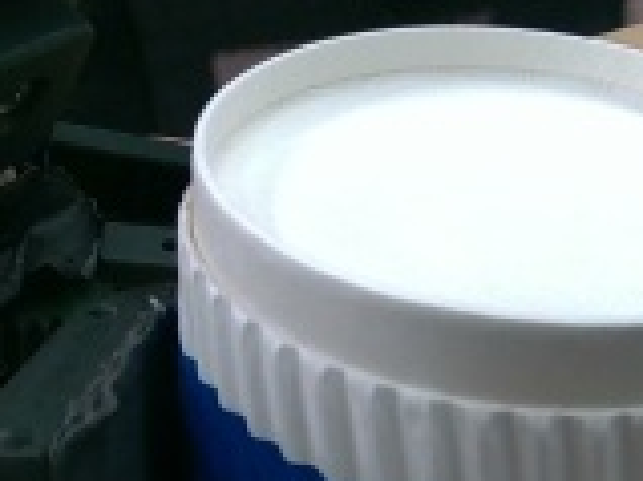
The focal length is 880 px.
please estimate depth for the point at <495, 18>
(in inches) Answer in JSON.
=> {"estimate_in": 54.5}
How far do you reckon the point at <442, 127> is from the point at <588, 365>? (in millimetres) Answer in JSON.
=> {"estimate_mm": 34}
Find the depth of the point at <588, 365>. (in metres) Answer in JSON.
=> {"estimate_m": 0.058}
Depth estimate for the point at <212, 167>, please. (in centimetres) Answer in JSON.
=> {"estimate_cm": 7.5}
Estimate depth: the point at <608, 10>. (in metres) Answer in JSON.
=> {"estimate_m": 1.498}
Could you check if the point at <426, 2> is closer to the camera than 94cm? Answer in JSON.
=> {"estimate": false}
